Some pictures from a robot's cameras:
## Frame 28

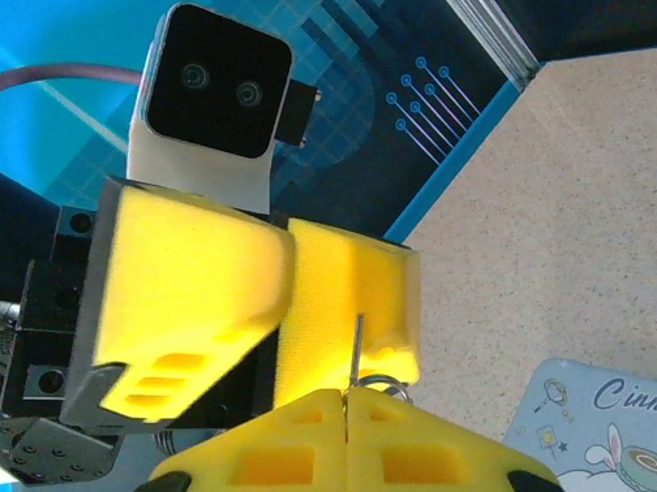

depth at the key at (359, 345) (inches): 4.0
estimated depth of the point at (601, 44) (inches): 26.9
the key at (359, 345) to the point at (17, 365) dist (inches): 3.9
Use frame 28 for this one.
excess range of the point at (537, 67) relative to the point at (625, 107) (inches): 9.4
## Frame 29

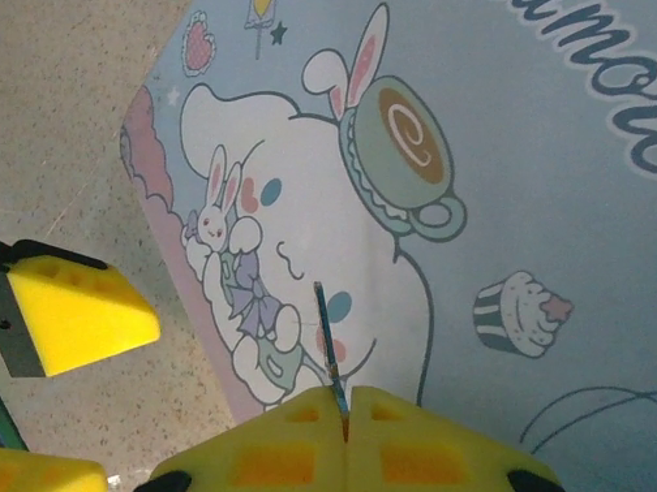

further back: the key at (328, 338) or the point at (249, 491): key at (328, 338)
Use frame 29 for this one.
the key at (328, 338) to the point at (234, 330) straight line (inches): 1.2
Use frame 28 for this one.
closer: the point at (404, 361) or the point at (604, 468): point at (404, 361)
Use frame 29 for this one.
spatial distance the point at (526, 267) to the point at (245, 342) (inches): 2.9
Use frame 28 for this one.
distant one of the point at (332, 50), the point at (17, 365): point at (332, 50)
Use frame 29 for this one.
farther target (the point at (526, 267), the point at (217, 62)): point at (217, 62)
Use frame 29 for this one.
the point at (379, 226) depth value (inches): 4.1
